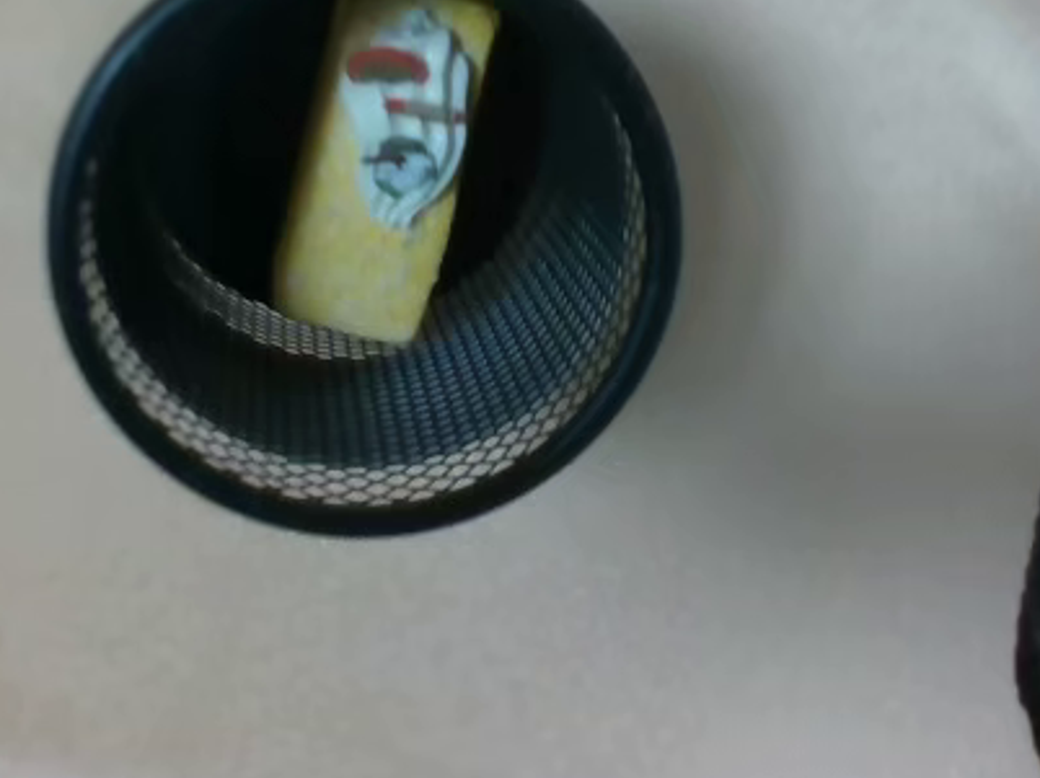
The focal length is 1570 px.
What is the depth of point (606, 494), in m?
0.335
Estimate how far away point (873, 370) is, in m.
0.332
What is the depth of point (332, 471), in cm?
24.1
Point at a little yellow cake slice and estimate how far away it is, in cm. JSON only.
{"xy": [373, 202], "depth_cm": 26.6}
